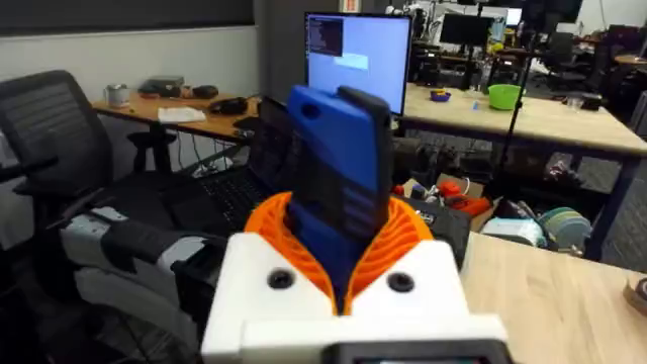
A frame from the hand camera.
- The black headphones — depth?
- 1811mm
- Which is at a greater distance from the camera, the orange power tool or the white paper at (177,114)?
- The white paper
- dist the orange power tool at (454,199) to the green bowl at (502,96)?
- 1471mm
